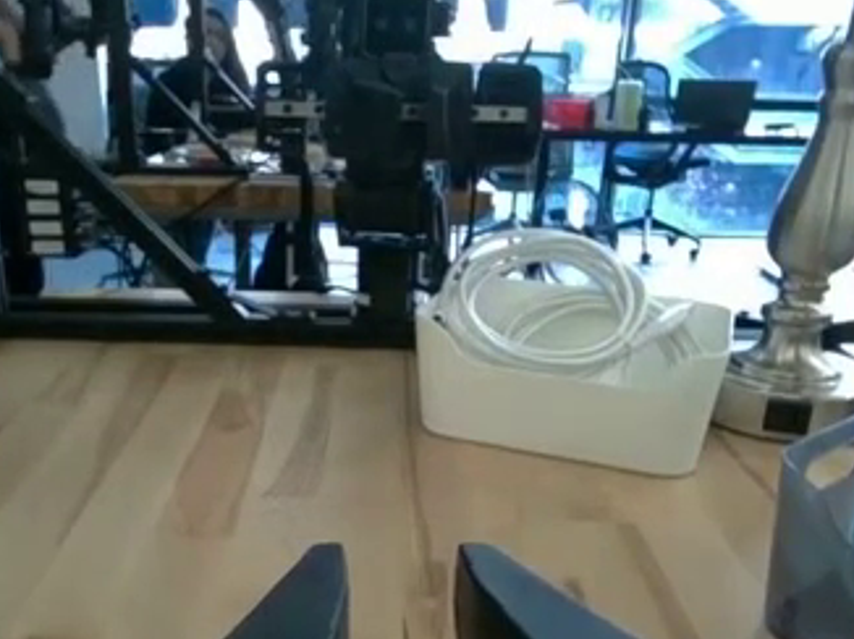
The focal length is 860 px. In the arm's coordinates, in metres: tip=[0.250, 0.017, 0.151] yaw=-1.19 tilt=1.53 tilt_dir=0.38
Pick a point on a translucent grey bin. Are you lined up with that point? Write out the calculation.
Translucent grey bin: pixel (829, 582)
Going straight down, the gripper lands: below the picture
Gap right in the picture ≈ 0.188 m
Gap up in the picture ≈ 0.207 m
Picture right, in the arm's axes = (cos(yaw), sin(yaw)) = (cos(-1.19), sin(-1.19)) = (0.372, -0.928)
Picture up, in the arm's axes = (-sin(yaw), cos(yaw)) = (0.928, 0.372)
Move = gap right * picture right + gap up * picture up = 0.188 * (0.372, -0.928) + 0.207 * (0.928, 0.372) = (0.262, -0.097) m
New position = tip + move = (0.250, 0.017) + (0.262, -0.097) = (0.512, -0.080) m
Distance to move = sqrt(0.262^2 + (-0.097)^2) = 0.279 m
Lined up (within 0.02 m)? 0.279 >= 0.02, so no
